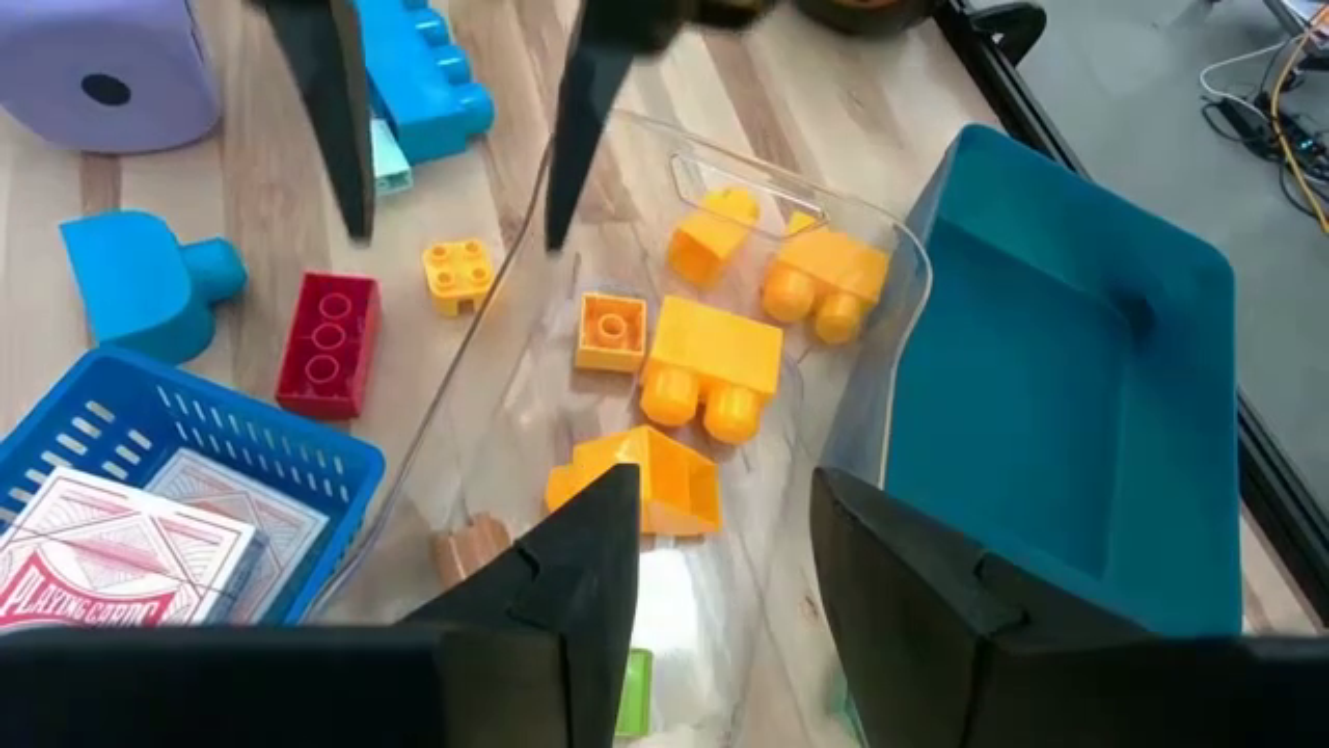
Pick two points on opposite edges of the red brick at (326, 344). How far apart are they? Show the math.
True span ≈ 3.5 cm
Endpoints: (289, 336), (370, 354)
Apparent span = √((370 - 289)² + (354 - 336)²) = 83 px
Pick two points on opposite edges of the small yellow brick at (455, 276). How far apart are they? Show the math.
True span ≈ 3.3 cm
Endpoints: (426, 283), (493, 269)
Apparent span = √((493 - 426)² + (283 - 269)²) = 68 px
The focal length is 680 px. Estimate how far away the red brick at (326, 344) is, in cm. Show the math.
Distance = focal length × true span / apparent span = 680 × 3.5 / 83 = 28.7 cm
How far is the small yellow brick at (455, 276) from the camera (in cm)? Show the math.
Distance = focal length × true span / apparent span = 680 × 3.3 / 68 = 33.0 cm
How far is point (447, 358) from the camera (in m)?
0.334
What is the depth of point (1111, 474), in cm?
40.0
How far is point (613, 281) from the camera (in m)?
0.378
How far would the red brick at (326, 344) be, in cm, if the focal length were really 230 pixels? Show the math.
Distance = focal length × true span / apparent span = 230 × 3.5 / 83 = 9.7 cm
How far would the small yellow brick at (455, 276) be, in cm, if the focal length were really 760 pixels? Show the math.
Distance = focal length × true span / apparent span = 760 × 3.3 / 68 = 36.9 cm
